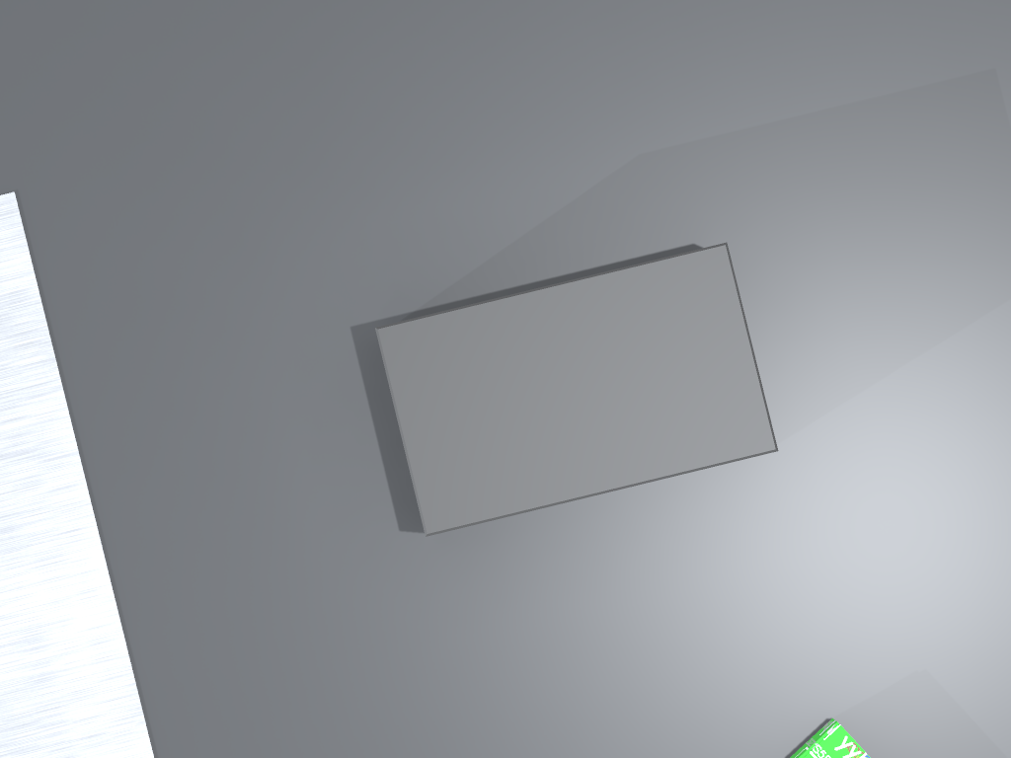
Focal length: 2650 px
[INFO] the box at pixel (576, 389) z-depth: 86.7cm
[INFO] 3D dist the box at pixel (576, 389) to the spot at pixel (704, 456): 4.7cm
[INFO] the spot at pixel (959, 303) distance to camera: 91.2cm
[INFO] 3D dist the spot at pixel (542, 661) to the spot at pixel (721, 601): 6.5cm
